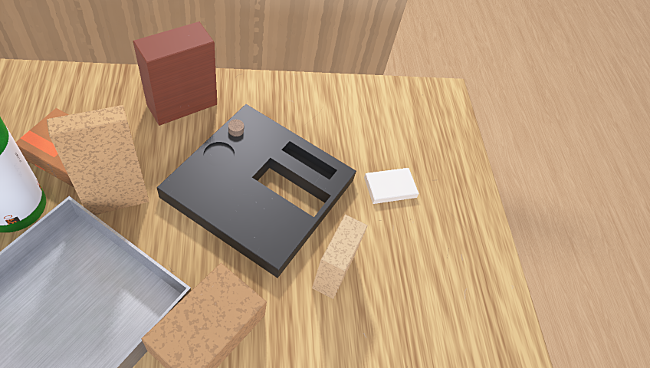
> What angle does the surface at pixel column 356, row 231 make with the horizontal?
0°
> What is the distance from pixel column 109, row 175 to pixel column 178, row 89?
13.5 centimetres
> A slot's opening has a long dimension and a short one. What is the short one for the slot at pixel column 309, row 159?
1.6 centimetres
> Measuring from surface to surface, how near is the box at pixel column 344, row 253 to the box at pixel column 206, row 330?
5.4 centimetres
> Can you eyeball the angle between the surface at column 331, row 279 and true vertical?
0°
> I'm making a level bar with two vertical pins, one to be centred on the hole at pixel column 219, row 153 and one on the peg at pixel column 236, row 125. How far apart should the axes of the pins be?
3.8 centimetres
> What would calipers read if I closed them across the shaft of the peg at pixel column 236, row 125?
1.7 centimetres
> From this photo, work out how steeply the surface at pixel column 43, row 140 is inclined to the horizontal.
0°
